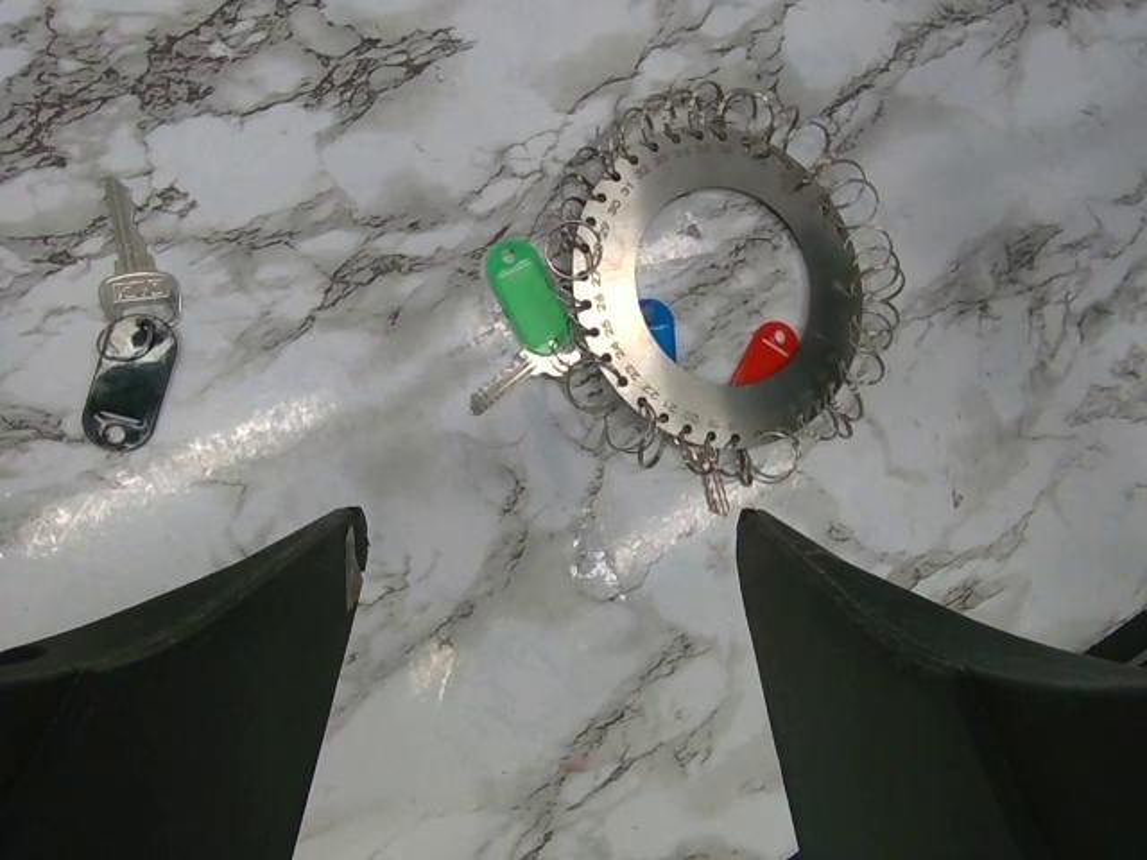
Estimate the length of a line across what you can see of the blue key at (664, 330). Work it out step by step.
Real span ≈ 2.5 cm
Endpoints: (649, 299), (677, 354)
Span in the image = √((677 - 649)² + (354 - 299)²) = 62 px
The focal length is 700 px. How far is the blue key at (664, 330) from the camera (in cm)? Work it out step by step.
Distance from the camera = focal length × real span / span in the image = 700 × 2.5 / 62 = 28.2 cm
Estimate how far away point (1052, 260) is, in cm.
35.8
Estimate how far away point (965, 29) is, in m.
0.344
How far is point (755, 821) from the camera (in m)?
0.311
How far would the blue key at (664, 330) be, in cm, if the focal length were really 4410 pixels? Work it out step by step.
Distance from the camera = focal length × real span / span in the image = 4410 × 2.5 / 62 = 177.8 cm
